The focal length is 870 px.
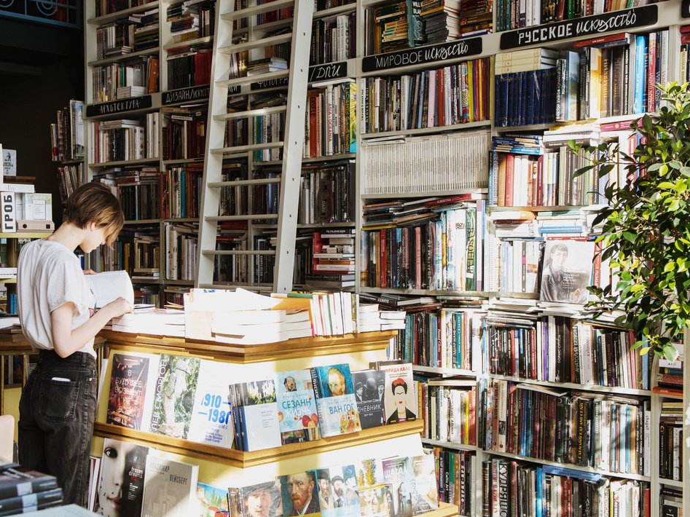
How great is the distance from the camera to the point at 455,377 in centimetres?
456

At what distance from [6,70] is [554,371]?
533 cm

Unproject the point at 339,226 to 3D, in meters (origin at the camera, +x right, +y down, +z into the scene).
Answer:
(-0.03, -0.19, 4.96)

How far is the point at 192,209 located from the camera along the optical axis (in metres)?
5.76

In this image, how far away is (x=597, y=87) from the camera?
4013 mm

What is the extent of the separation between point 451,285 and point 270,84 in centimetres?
168

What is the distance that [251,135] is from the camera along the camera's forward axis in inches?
214

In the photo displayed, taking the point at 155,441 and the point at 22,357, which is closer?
the point at 155,441

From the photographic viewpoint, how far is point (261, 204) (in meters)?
5.34

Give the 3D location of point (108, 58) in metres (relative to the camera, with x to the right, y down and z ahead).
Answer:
(-1.80, -1.52, 6.49)

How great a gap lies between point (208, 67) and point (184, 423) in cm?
339

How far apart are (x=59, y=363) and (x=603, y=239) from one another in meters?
1.83

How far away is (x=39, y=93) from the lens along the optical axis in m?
7.36

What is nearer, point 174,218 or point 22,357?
point 22,357

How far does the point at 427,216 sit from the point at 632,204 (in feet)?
6.15

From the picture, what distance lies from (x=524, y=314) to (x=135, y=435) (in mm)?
2047

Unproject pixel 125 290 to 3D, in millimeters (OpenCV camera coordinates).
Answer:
(-982, 142, 3831)

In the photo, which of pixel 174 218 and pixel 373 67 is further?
pixel 174 218

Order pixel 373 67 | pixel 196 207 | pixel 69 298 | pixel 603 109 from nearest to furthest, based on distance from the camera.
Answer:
pixel 69 298, pixel 603 109, pixel 373 67, pixel 196 207

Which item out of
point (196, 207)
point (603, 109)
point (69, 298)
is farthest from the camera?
point (196, 207)

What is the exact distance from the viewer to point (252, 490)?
8.76ft

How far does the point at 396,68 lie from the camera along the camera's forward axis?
4663 millimetres

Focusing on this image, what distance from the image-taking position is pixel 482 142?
14.4 feet
